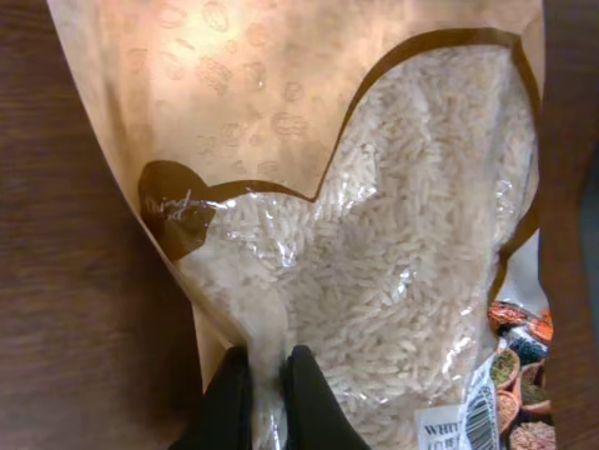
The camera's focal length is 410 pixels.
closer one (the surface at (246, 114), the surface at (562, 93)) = surface at (246, 114)
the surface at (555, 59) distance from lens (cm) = 15
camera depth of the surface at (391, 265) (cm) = 12
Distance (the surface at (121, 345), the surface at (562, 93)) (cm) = 17
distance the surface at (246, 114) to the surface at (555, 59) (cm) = 12
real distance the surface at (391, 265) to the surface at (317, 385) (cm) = 5
